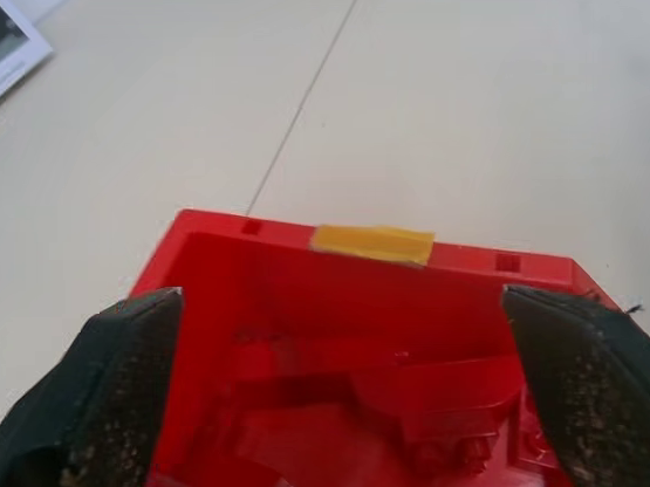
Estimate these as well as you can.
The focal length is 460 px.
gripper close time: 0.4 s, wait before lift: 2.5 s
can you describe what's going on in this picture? a red plastic container with moulded shapes inside sits on a pale surface, with a yellow strip on its far rim. two dark gripper fingers reach in from the lower left and lower right. the corner of a white-edged item shows at the top left.
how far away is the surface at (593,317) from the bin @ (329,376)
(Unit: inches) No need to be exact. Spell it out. Five inches.
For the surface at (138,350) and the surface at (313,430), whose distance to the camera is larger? The surface at (313,430).
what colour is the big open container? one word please red
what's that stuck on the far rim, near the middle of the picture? a strip of yellow tape
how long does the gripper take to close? 0.4 s
